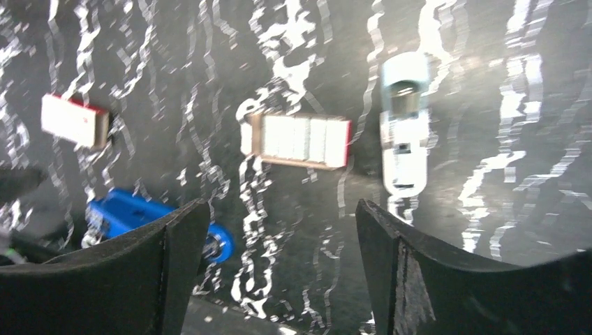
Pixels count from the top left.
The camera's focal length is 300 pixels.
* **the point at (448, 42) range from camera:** 21 centimeters.
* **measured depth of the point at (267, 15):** 24 centimeters.
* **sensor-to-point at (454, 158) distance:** 22 centimeters.
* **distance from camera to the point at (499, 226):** 22 centimeters.
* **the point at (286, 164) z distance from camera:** 26 centimeters.
